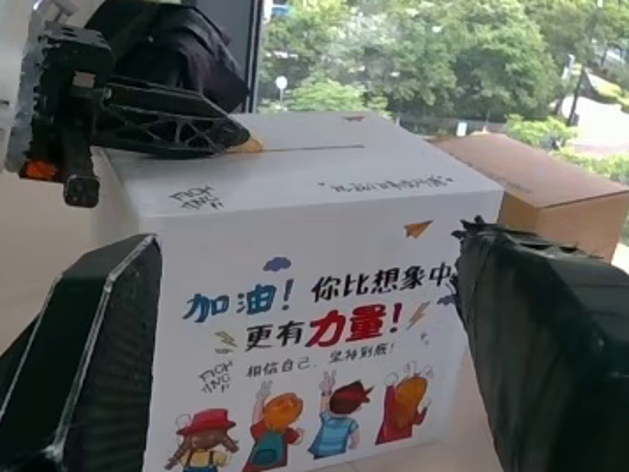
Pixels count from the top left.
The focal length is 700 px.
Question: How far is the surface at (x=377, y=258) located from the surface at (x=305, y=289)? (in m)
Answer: 0.035 meters.

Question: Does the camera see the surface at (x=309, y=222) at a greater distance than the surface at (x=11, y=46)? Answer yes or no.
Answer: Yes.

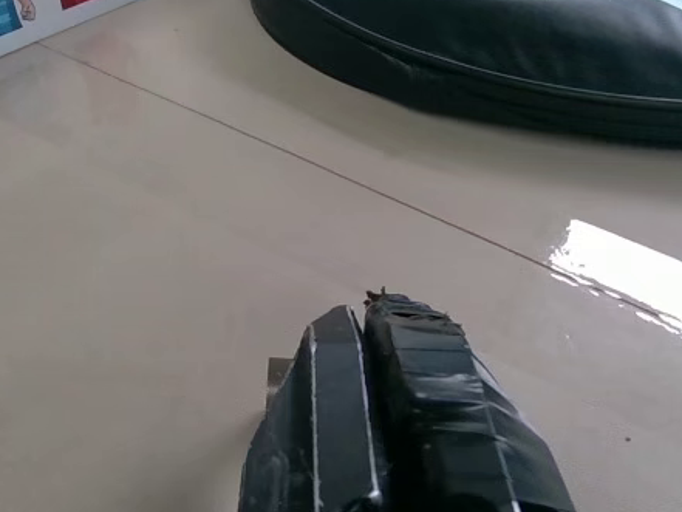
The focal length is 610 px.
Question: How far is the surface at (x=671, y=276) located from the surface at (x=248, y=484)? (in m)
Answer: 0.152 meters.

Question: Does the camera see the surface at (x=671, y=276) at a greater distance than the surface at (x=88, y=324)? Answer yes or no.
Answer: Yes.

